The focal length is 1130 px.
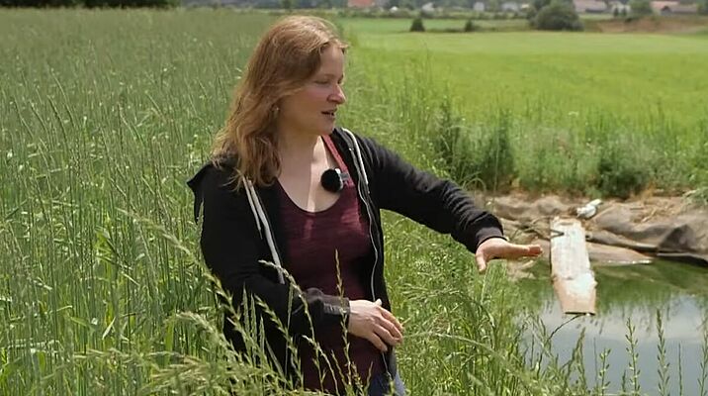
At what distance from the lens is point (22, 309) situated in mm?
2336

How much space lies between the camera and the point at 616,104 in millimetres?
14992

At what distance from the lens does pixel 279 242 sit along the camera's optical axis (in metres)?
2.41

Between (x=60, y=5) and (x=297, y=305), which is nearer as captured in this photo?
(x=297, y=305)

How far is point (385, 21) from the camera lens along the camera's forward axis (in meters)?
49.9

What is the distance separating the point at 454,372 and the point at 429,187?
0.79 meters

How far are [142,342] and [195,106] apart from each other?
2.87m

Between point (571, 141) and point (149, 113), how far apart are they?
7.17m

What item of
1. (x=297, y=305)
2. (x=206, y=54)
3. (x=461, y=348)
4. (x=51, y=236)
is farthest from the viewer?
(x=206, y=54)

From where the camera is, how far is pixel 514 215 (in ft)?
32.4

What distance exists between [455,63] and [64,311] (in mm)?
19340

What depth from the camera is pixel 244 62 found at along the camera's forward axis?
8.66 metres

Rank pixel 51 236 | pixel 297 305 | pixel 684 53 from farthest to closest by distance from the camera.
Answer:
pixel 684 53
pixel 51 236
pixel 297 305

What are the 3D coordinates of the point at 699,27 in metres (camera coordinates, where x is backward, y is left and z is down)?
(-37.12, -11.40, -5.63)

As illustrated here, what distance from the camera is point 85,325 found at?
2500 millimetres

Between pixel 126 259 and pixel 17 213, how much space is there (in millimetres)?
625

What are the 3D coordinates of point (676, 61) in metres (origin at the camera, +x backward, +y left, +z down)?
(-21.48, -6.17, -2.60)

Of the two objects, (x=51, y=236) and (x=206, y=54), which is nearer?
(x=51, y=236)

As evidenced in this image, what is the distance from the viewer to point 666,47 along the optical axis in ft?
88.7

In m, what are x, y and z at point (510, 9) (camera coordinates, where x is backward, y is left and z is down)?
(-59.44, -8.28, -9.95)

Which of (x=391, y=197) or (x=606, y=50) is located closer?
(x=391, y=197)

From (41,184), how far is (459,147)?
259 inches

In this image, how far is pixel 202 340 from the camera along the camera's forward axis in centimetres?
269
